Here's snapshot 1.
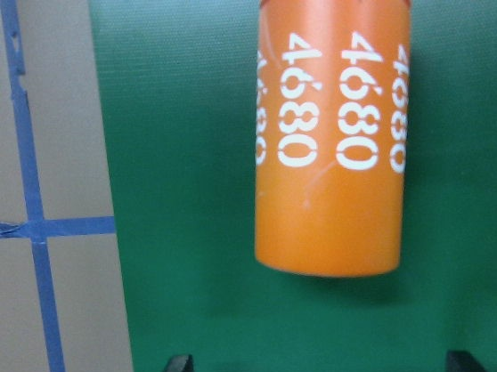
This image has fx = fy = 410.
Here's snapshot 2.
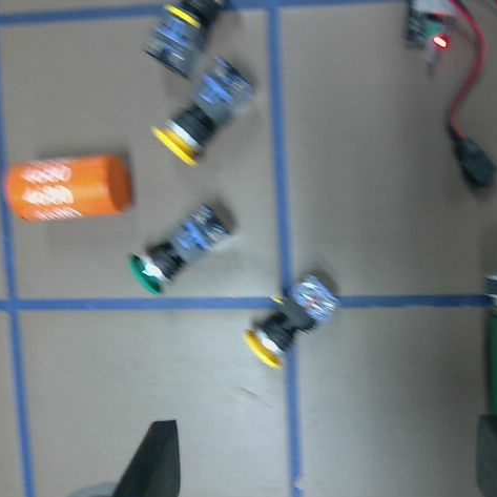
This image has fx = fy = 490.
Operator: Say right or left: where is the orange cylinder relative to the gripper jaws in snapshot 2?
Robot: Left.
